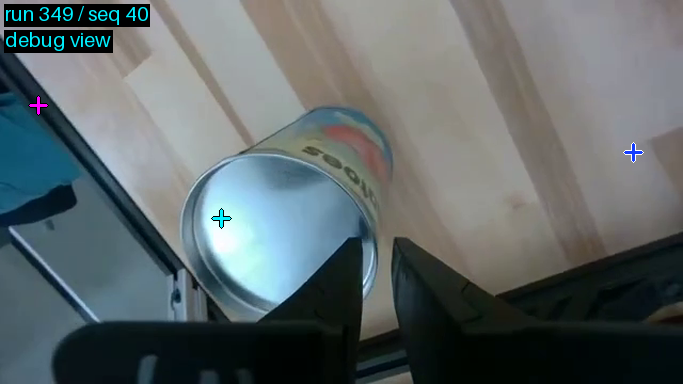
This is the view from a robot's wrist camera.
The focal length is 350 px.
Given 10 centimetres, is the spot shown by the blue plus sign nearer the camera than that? no
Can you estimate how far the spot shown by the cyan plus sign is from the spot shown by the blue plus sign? 20.0 centimetres
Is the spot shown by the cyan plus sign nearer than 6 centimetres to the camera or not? no
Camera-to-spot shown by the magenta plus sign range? 23.1 centimetres
